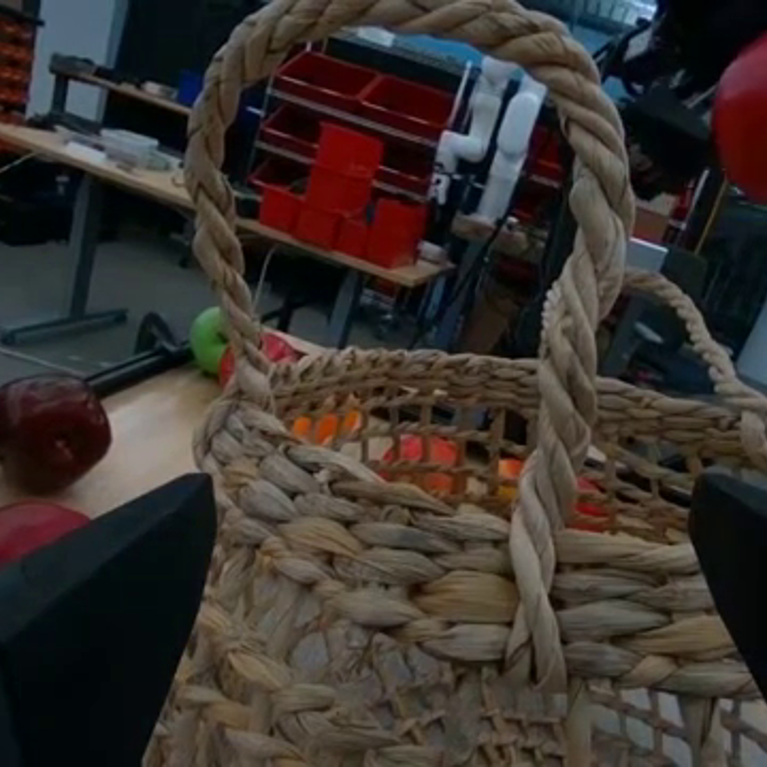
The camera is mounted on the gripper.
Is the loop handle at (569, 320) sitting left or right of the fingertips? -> right
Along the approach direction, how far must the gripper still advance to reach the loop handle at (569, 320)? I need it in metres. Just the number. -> 0.033
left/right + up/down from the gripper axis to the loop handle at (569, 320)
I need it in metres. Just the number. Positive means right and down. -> [0.022, -0.023]
